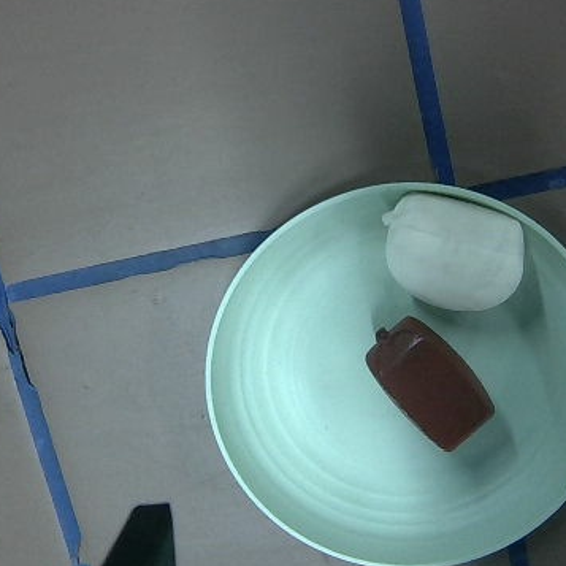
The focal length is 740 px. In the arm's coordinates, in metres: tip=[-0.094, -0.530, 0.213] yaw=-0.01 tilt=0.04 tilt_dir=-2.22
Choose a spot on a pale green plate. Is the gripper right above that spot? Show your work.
Pale green plate: pixel (311, 436)
Going straight down, the gripper lands at: (374, 307)
Offset right in the picture ≈ -0.034 m
Offset up in the picture ≈ -0.069 m
Picture right, in the arm's axes = (cos(yaw), sin(yaw)) = (cos(-0.01), sin(-0.01)) = (1.000, -0.010)
Picture up, in the arm's axes = (-sin(yaw), cos(yaw)) = (0.010, 1.000)
Move = offset right × picture right + offset up × picture up = -0.034 × (1.000, -0.010) + (-0.069) × (0.010, 1.000) = (-0.035, -0.069) m
Target = tip + move = (-0.094, -0.530) + (-0.035, -0.069) = (-0.129, -0.599) m
Length of the move = √((-0.035)² + (-0.069)²) = 0.077 m
Lined up (within 0.02 m)? 0.077 ≥ 0.02, so no
